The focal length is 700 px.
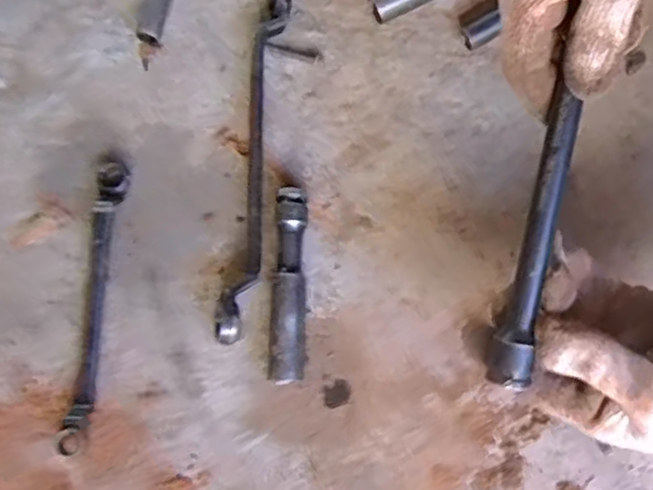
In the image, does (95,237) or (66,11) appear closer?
(95,237)

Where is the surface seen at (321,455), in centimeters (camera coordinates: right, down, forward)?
(-0.2, 13.8, 45.6)

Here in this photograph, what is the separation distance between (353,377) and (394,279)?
7.3cm

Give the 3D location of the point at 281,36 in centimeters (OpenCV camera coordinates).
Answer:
(-3.3, -15.9, 54.2)

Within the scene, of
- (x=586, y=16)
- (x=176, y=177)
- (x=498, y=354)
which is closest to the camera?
(x=586, y=16)

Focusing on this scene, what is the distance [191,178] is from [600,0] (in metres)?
0.310

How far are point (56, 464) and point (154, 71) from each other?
0.944ft

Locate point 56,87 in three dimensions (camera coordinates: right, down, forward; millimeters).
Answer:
(-200, -117, 552)

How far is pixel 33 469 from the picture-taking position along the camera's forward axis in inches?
18.72

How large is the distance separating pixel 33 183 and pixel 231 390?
20.9 centimetres

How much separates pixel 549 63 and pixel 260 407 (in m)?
0.284

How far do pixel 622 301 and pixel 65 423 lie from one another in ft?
1.172

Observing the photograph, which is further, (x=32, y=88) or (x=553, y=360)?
(x=32, y=88)

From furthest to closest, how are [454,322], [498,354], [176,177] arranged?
1. [176,177]
2. [454,322]
3. [498,354]

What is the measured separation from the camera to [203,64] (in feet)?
1.795

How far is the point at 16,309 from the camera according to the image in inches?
19.97

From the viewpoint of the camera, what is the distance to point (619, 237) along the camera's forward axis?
18.48 inches

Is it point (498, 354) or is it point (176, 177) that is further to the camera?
point (176, 177)

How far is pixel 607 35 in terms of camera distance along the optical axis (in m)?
0.329

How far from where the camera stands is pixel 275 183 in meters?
0.506

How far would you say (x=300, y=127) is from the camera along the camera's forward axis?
0.520 m

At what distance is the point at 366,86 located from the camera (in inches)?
20.59

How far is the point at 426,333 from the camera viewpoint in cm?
46.8
